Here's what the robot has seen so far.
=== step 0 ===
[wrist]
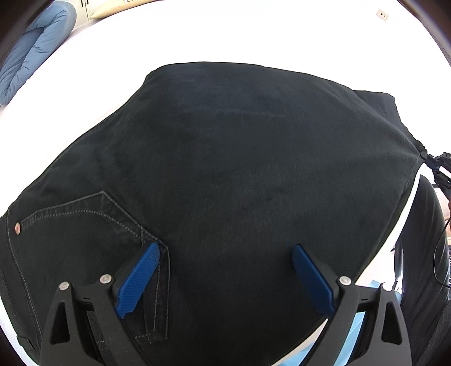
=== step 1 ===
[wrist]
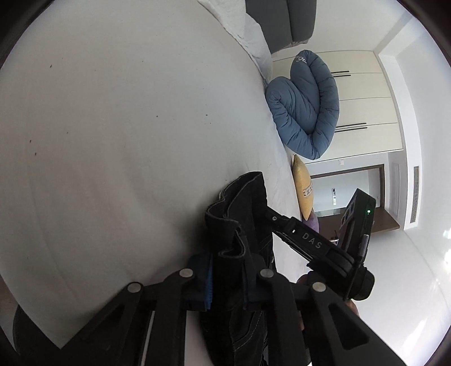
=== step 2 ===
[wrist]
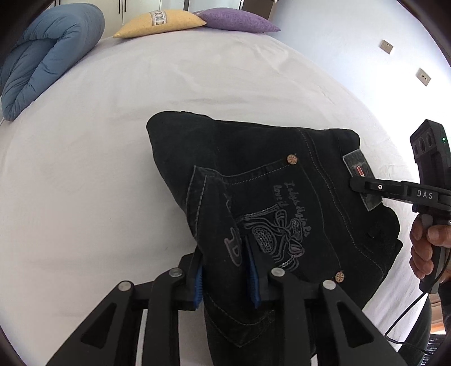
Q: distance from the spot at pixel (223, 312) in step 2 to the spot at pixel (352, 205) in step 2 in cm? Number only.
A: 16.4
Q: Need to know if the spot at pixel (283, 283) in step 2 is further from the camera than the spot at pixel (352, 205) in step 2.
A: No.
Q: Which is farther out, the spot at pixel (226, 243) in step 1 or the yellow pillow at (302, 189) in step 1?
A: yellow pillow at (302, 189) in step 1
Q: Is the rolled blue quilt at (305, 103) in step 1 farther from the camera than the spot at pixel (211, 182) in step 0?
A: Yes.
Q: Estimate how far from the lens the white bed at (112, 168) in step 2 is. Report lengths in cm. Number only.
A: 15.6
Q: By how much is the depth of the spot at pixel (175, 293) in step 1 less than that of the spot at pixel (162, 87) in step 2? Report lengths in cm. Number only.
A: 16.9
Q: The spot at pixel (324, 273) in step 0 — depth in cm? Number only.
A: 7.4
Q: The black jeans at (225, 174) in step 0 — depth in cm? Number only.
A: 12.7
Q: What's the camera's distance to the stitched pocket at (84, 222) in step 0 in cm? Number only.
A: 11.2
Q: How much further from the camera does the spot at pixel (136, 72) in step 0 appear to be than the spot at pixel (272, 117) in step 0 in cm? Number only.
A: 5.4
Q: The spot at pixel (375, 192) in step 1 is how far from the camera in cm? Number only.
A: 278.6
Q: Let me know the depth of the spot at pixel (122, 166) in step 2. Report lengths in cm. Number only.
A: 15.9
